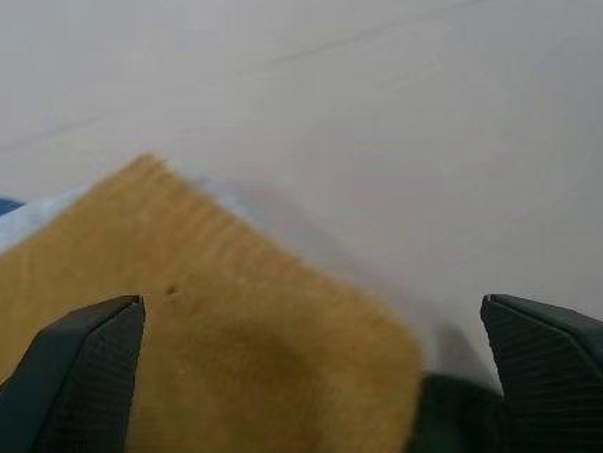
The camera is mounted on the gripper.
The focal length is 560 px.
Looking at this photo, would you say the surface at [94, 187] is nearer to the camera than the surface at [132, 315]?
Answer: no
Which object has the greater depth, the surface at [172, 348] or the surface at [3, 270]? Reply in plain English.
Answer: Farther: the surface at [3, 270]
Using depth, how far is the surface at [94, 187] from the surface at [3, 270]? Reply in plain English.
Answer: 2.9 cm or so.
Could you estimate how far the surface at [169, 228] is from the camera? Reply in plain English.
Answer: Roughly 12.2 cm.
